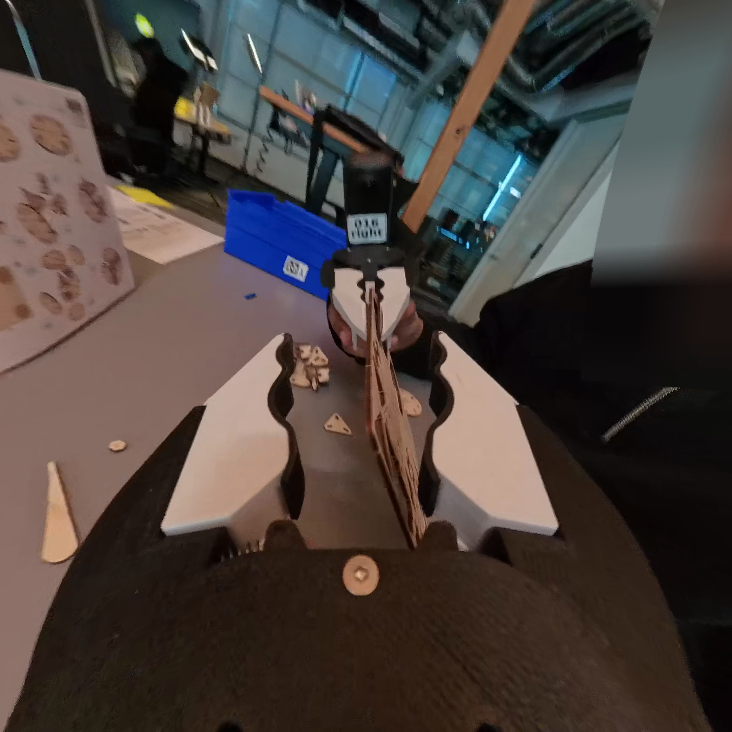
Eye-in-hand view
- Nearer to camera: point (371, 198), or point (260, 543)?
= point (260, 543)
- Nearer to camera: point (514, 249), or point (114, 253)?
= point (114, 253)
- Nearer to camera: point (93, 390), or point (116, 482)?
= point (116, 482)
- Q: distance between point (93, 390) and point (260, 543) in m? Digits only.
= 0.241
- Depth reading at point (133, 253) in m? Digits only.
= 0.414
